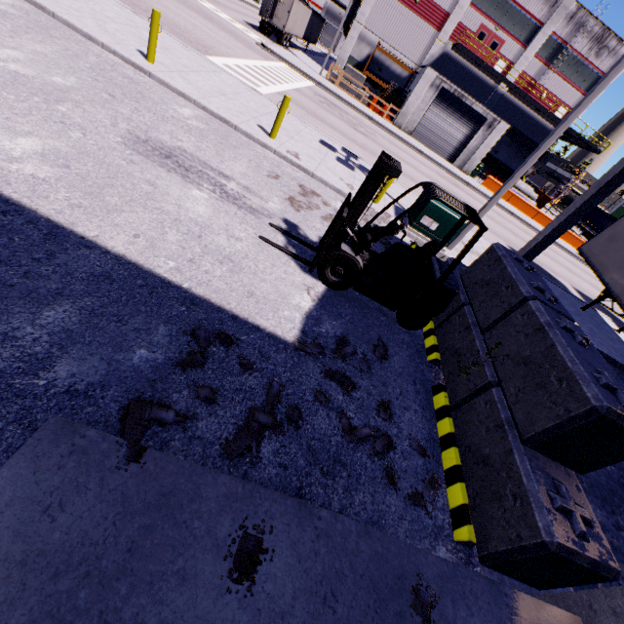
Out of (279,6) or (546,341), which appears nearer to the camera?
(546,341)

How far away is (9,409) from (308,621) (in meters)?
2.70

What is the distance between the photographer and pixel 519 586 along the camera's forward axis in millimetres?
3584

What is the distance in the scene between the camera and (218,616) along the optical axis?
2.01 m

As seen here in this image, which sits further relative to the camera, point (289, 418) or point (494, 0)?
point (494, 0)

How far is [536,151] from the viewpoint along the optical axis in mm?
8430

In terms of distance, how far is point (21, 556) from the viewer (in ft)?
6.30

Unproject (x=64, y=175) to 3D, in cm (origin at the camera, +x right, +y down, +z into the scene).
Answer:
(-350, -192, 441)

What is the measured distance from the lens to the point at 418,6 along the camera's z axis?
3003 centimetres

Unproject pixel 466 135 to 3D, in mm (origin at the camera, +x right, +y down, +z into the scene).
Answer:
(14418, -16510, 29109)

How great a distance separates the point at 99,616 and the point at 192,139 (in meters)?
7.97

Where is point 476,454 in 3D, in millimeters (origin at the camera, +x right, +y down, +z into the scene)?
(2195, 1908, 4168)

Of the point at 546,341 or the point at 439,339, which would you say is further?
the point at 439,339

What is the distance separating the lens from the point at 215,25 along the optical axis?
2070 cm

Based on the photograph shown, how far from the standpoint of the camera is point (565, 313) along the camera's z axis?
4863mm

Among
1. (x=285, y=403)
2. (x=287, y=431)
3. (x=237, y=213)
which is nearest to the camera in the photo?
(x=287, y=431)

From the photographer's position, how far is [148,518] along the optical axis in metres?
2.25

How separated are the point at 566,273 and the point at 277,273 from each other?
23620 millimetres

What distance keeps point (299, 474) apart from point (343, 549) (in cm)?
79

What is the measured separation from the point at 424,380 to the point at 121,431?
433cm

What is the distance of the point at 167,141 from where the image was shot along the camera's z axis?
652 cm

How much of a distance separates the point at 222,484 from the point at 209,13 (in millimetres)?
32112

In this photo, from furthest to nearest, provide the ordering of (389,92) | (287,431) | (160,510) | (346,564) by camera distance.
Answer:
(389,92)
(287,431)
(346,564)
(160,510)
